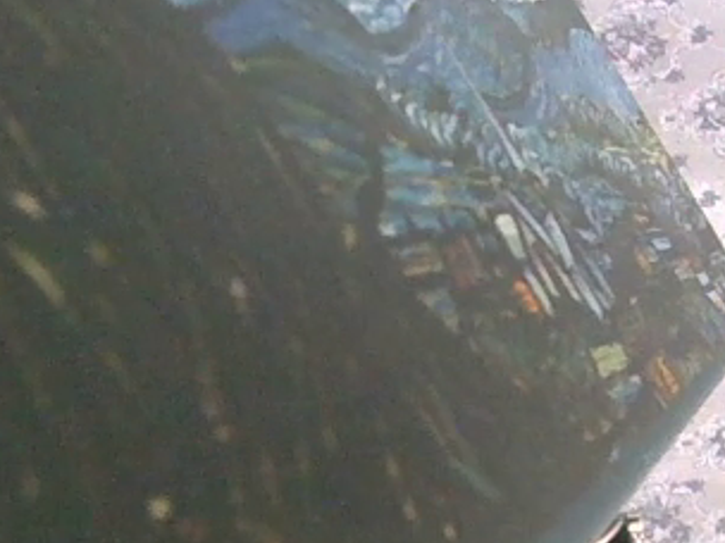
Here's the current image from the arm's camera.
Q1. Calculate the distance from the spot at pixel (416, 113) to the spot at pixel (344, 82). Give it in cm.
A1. about 0.9cm

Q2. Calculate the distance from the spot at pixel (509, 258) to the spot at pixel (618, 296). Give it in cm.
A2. about 2.1cm

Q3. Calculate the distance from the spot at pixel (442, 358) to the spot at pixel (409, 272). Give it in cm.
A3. about 0.7cm

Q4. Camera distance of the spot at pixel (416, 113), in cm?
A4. about 8.0cm

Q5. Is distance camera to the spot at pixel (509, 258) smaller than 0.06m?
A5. no

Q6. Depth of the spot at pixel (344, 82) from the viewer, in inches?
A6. about 2.9in

